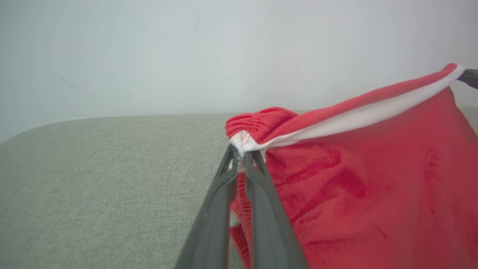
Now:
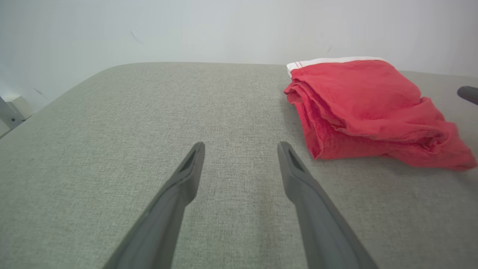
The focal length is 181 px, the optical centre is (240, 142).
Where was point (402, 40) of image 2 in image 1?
[382, 72]
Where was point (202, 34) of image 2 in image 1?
[156, 75]
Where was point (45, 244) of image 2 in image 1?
out of view
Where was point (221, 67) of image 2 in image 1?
[171, 131]
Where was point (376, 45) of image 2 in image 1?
[356, 79]
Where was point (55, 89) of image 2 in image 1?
out of view
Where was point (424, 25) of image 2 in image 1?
[404, 56]
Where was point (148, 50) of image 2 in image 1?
[88, 95]
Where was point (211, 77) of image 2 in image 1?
[151, 158]
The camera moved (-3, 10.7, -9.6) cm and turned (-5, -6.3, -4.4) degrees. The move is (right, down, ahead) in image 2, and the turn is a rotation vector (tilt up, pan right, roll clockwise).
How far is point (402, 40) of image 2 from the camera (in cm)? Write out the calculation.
Same point in image 1: (382, 72)
Lens distortion: too large to triangulate
Depth by eye: about 51.1 cm
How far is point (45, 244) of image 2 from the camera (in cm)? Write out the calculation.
Same point in image 1: out of view, so can't triangulate
Depth by eye: about 12.7 cm
